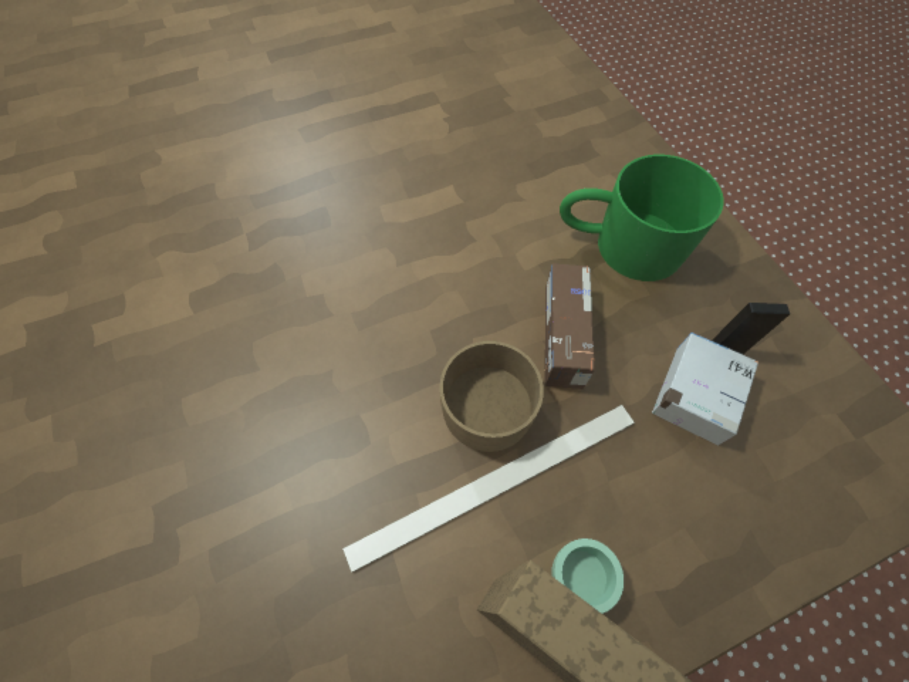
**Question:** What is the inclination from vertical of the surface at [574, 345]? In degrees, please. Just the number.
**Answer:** 90

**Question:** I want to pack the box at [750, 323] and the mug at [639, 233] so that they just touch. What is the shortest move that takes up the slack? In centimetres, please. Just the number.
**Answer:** 7.0

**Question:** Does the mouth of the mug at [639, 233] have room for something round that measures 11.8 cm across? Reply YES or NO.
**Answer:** NO

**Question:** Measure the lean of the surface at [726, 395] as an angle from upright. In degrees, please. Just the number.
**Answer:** 90

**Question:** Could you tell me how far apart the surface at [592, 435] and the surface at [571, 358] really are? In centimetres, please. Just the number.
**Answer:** 6.3

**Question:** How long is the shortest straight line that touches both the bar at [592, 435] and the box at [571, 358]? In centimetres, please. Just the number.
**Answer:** 2.6

